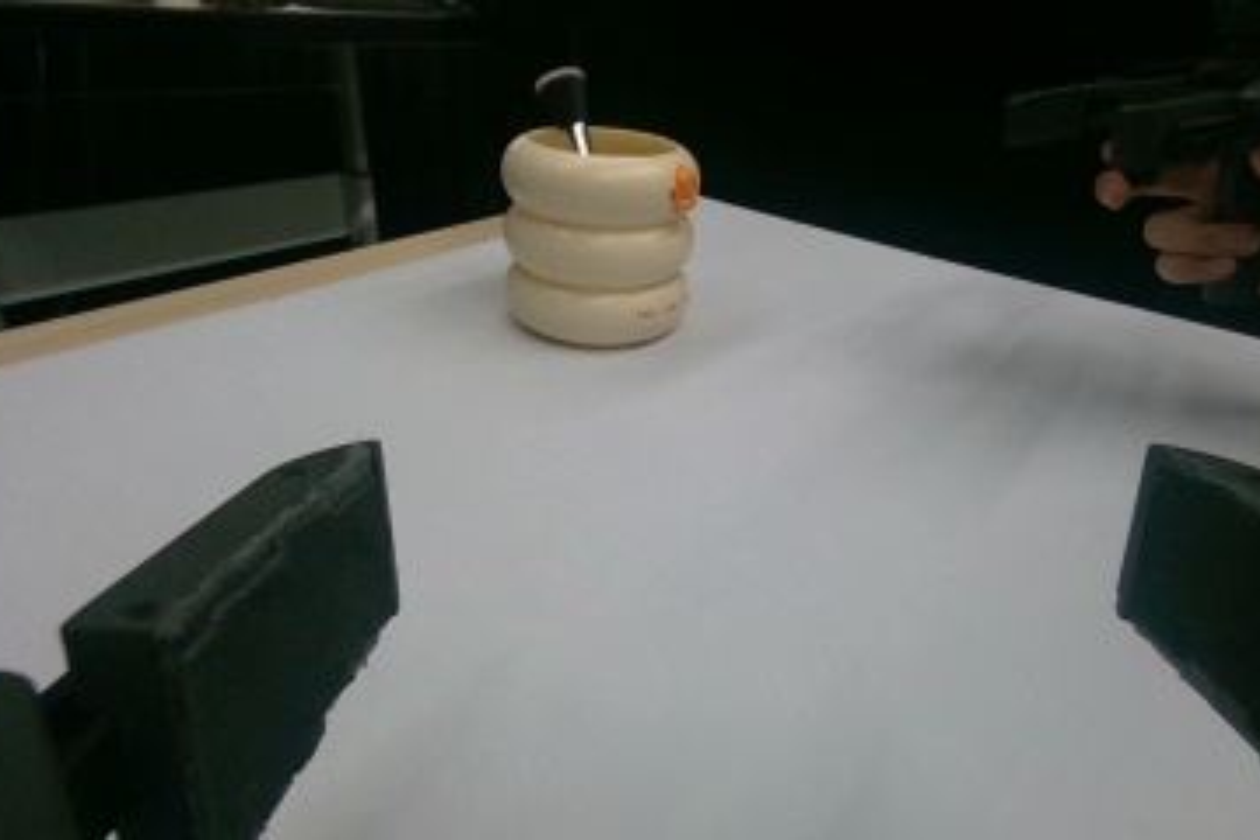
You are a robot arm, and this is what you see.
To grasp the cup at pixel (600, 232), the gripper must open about 9.5 cm.
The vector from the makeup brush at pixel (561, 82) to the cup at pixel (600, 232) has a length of 9.8 cm.
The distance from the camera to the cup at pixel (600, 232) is 37.2 cm.
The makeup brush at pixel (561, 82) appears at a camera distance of 40.5 cm.
